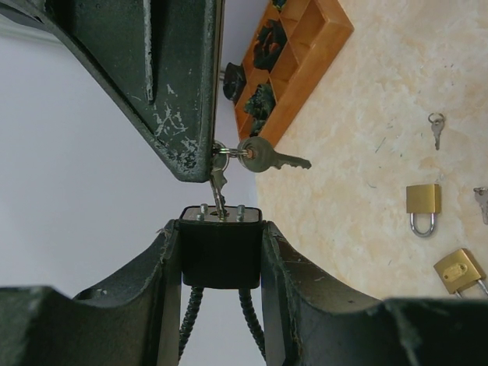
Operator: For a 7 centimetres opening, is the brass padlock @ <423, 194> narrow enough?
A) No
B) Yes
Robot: B
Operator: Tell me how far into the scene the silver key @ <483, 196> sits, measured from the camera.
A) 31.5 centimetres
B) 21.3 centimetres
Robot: A
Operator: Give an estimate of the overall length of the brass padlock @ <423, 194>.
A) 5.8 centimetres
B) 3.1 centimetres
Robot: A
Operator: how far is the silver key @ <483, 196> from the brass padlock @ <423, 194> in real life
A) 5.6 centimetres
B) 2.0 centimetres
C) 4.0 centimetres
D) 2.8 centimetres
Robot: A
